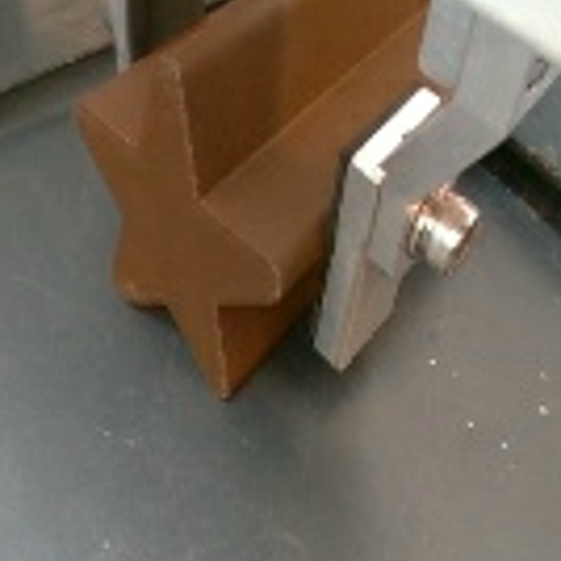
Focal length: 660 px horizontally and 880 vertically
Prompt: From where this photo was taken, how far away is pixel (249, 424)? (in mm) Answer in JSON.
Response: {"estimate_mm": 133}

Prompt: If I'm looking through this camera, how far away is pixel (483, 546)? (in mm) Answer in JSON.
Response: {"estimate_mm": 125}

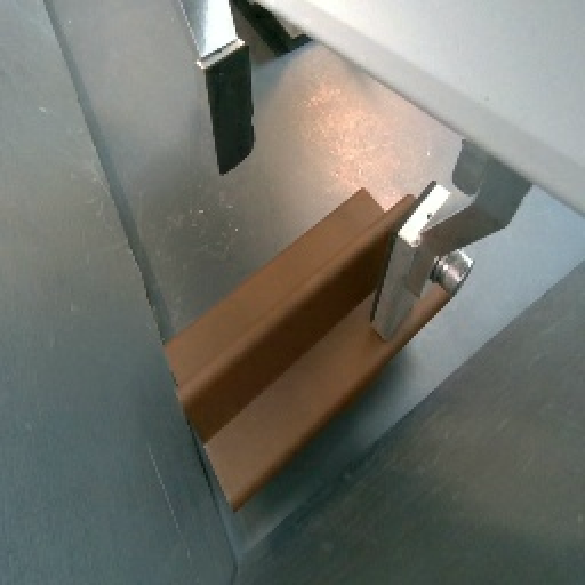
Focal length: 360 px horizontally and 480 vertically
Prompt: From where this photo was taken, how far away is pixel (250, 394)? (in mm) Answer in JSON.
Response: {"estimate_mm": 131}

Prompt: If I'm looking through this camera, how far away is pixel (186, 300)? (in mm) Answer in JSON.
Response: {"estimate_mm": 182}

